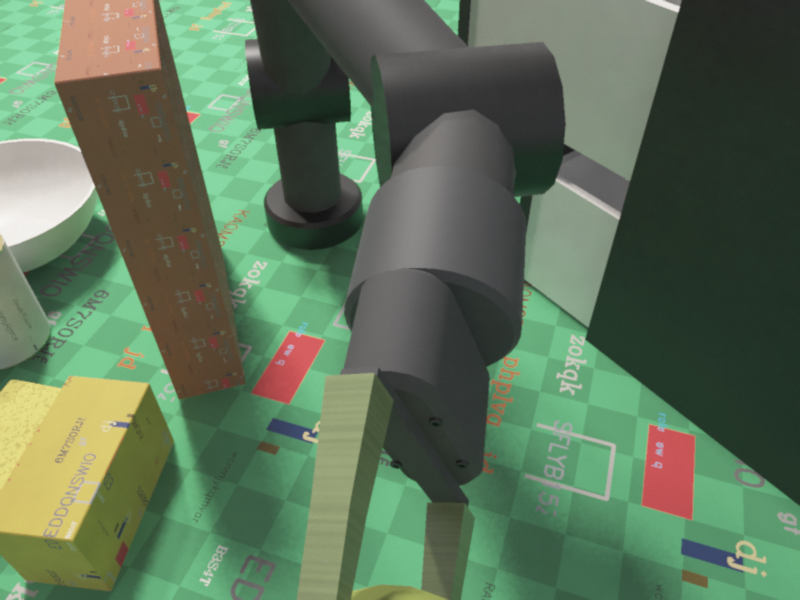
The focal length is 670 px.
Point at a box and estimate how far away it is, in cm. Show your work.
Pixel: (84, 483)
Endpoints: (22, 454), (145, 506)
Span in pixels = sqrt((145 - 22)**2 + (506 - 454)**2) = 134 px
Physical span ~ 9.1 cm
Distance = focal length * physical span / span in pixels = 670 * 9.1 / 134 = 45.5 cm
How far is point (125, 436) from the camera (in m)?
0.448
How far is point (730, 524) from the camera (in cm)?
47.8
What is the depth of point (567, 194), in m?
0.555
